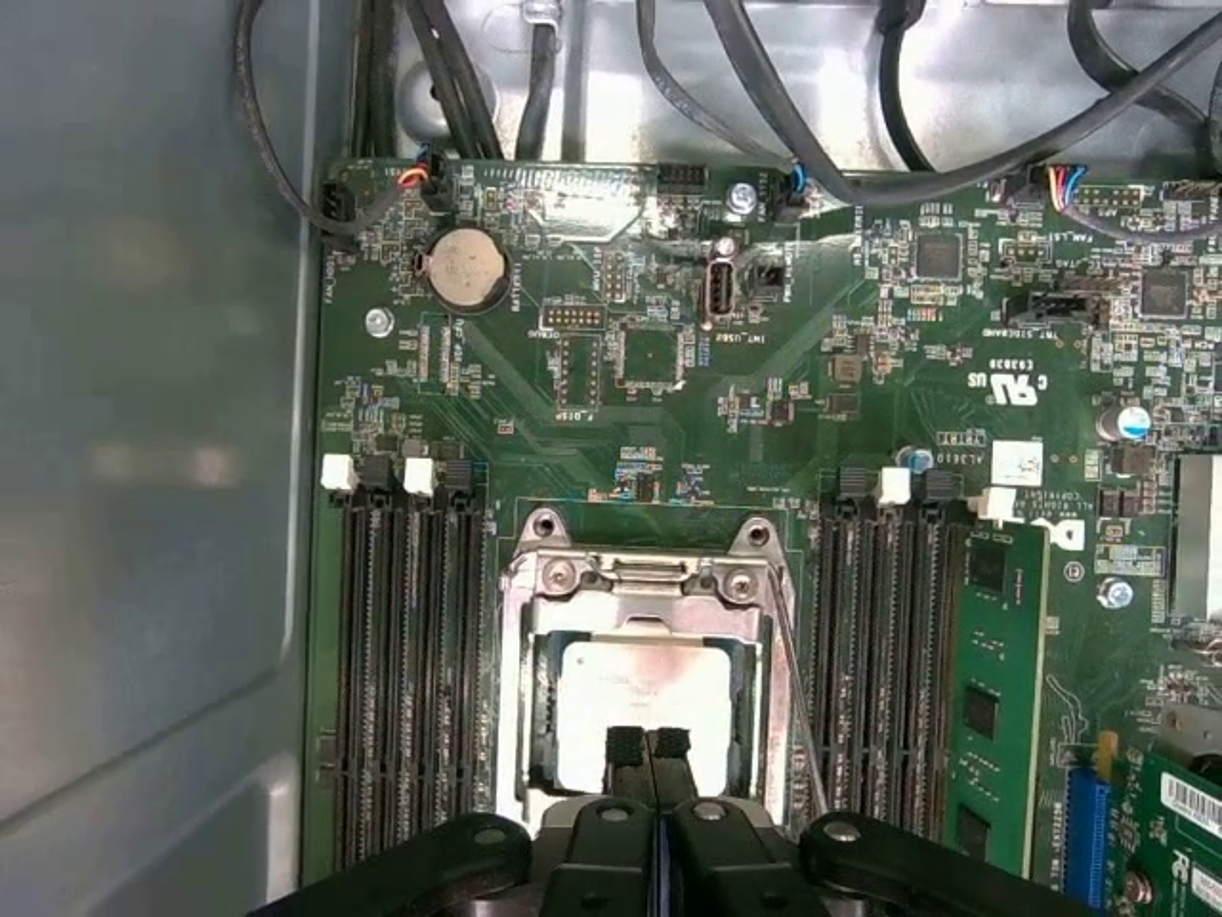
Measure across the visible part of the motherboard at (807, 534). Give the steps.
True span ≈ 22.6 cm
Opposite edges: (316, 515), (1207, 550)
Span in the image = √((1207 - 316)² + (550 - 515)²) = 892 px
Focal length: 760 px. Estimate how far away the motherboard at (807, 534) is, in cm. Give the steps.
Distance from the camera = focal length · true span / span in the image = 760 · 22.6 / 892 = 19.3 cm
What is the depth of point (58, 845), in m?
0.120
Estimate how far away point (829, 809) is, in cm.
19.6
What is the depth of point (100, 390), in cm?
12.4
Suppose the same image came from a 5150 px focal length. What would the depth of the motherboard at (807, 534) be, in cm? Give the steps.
Distance from the camera = focal length · true span / span in the image = 5150 · 22.6 / 892 = 130.5 cm
